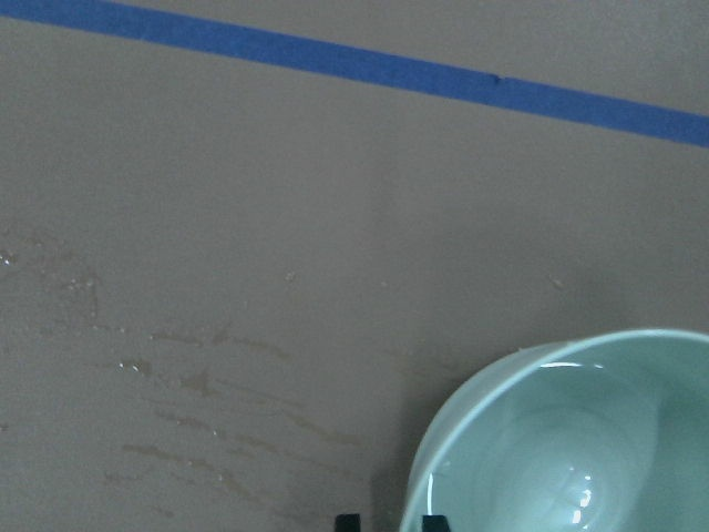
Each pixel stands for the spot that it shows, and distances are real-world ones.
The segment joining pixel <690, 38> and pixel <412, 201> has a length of 106 mm.
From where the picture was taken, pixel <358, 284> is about 163 mm away.
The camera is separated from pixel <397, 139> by 162 mm.
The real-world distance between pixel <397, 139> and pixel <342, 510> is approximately 120 mm.
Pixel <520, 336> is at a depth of 168 mm.
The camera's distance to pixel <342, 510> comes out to 166 mm.
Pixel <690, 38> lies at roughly 166 mm from the camera.
